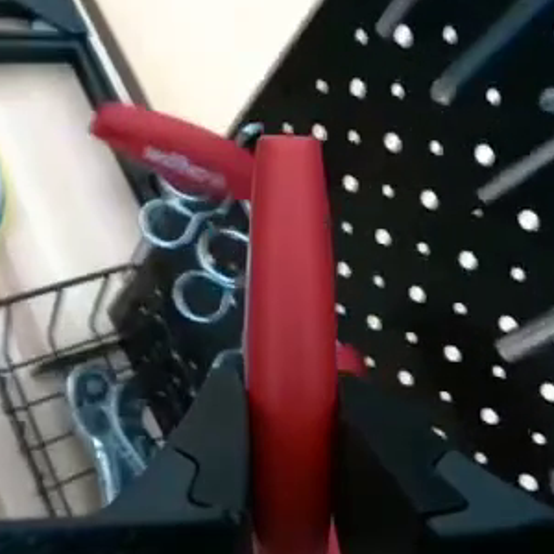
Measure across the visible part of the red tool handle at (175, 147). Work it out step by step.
Real size ≈ 2.3 cm
Opposite edges: (163, 176), (187, 122)
Size in the image = √((187 − 163)² + (176 − 122)²) = 59 px
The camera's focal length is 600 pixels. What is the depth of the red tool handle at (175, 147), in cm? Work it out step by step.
Distance = focal length × real size / size in the image = 600 × 2.3 / 59 = 23.4 cm
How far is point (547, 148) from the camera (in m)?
0.175
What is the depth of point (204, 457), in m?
0.072
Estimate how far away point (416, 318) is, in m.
0.226
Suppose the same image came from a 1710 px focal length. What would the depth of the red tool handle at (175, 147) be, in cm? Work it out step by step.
Distance = focal length × real size / size in the image = 1710 × 2.3 / 59 = 66.7 cm
